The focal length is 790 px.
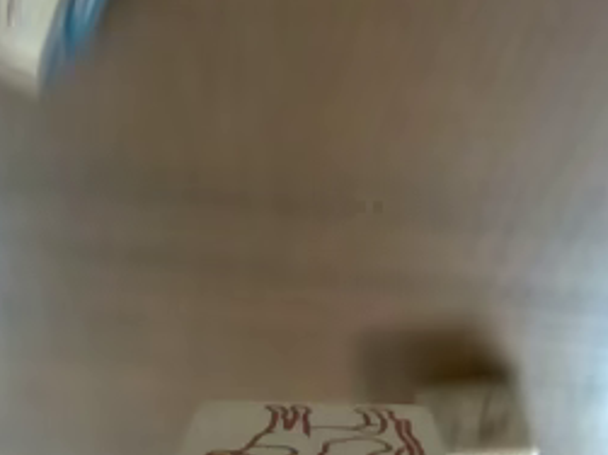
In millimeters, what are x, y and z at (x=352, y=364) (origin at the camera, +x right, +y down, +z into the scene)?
(14, 39, 221)

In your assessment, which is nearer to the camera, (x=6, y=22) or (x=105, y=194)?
(x=6, y=22)

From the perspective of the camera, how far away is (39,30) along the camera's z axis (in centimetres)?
15.5

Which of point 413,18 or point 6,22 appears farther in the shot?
point 413,18

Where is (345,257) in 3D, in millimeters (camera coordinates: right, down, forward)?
(11, 8, 205)

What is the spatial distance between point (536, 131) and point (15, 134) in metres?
0.127

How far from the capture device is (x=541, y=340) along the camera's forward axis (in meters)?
0.211

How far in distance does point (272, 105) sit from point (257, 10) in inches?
0.87

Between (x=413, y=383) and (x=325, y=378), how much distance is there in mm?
25

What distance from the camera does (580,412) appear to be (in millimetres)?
221

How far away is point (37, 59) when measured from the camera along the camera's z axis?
0.158 meters

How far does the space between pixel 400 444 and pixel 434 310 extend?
12.3 cm

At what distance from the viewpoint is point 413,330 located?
0.213 meters

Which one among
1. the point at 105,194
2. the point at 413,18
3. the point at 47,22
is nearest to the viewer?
the point at 47,22

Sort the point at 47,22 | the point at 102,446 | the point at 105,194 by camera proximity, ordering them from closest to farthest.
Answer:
the point at 47,22, the point at 105,194, the point at 102,446

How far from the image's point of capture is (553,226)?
195 mm

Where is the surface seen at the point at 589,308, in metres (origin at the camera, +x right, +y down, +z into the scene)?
(0.075, 0.021, 0.205)

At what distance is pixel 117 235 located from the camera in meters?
0.210

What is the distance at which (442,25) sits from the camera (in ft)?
0.575

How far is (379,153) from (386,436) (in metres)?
0.109

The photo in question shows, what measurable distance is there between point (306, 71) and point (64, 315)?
10.1cm

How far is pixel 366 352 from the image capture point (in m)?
0.219

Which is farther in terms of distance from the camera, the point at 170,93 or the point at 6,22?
the point at 170,93
